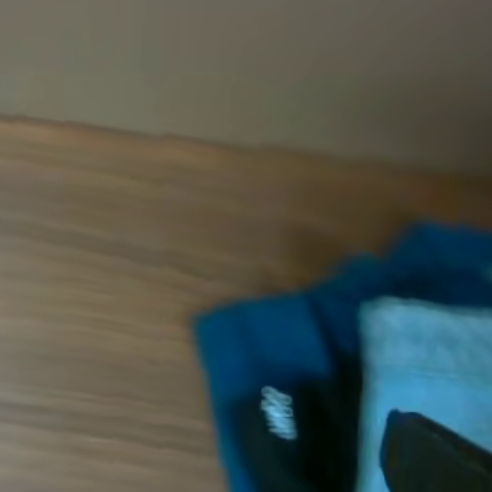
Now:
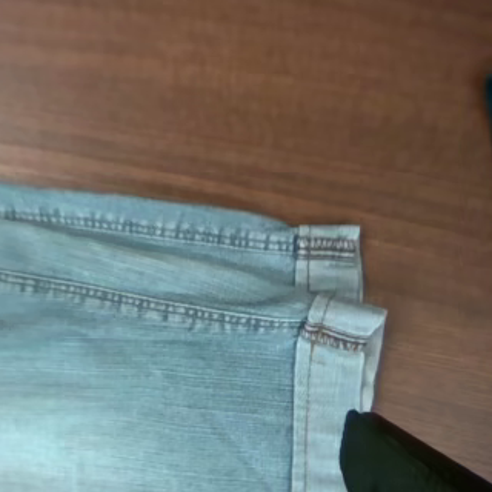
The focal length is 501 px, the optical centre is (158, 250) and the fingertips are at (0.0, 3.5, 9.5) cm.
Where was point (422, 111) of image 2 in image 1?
[149, 348]
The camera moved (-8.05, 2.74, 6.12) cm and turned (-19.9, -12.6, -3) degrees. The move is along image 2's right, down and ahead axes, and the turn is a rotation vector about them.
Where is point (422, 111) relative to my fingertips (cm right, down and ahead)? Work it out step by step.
In image 1: (149, 348)
Lens distortion: small
Corrected for the turn = (149, 348) rotated by (19.9, 12.6, 3) degrees = (261, 174)
Parallax in x = 261 − 422 = -161 px
Pixels from centre = 261 − 158 = 103 px
Depth = (focal length × move right − pixels from centre × move ahead) / parallax = (501 × (-8.05) − 103 × 6.12) / (-161) = (-4033.05 − 630.36) / (-161) = -4663.41 / (-161) = 29.0 cm
Right of the camera ≈ 15.5 cm
Down from the camera ≈ -8.1 cm
From the fingertips = (right, down, depth) − fingertips = (15.5, -8.1, 29.0) − (0.0, 3.5, 9.5) = (15.5, -11.6, 19.5) cm
Would closing now pinch that exact spot? no
